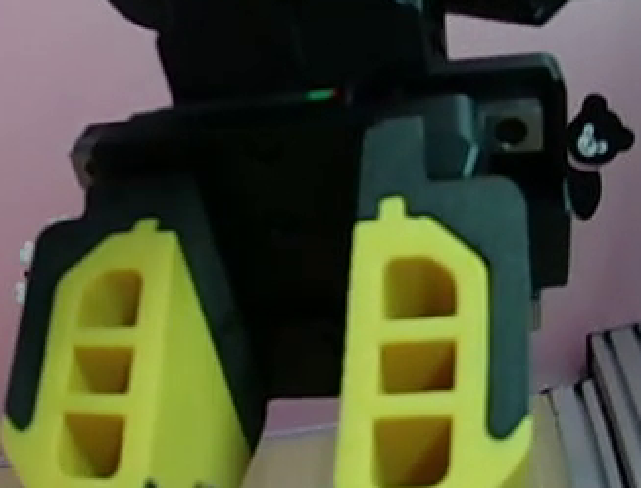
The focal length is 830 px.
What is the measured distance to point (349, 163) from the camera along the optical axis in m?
0.140

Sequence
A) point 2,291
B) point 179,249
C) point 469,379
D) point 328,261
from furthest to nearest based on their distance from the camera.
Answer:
point 2,291 > point 328,261 > point 179,249 > point 469,379

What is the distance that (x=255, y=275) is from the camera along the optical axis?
0.156 meters

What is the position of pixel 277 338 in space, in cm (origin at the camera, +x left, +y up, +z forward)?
(0.8, -1.9, 16.4)

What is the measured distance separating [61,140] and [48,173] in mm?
36

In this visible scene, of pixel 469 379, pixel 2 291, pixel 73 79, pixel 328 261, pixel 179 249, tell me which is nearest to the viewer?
pixel 469 379

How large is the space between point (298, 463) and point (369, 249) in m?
0.579

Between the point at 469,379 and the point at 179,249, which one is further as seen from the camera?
the point at 179,249

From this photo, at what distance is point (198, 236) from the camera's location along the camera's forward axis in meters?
0.139

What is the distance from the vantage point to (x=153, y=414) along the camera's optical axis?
0.364 ft

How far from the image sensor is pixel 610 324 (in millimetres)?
722

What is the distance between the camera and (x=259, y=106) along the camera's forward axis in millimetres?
147

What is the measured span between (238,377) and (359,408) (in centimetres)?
5.1

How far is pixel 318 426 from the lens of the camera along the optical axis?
76.9cm

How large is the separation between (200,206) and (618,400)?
22.93 inches

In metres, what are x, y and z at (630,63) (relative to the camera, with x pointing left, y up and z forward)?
(-0.256, 0.141, 0.623)

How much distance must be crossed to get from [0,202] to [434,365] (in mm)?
693

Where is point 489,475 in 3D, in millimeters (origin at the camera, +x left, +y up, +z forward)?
(-21, -28, 98)

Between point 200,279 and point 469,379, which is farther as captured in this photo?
point 200,279

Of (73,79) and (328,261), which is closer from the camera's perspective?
(328,261)

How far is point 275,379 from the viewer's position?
6.62 inches

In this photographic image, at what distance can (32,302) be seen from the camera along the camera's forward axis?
4.90 inches

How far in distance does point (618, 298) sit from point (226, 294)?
63.3cm
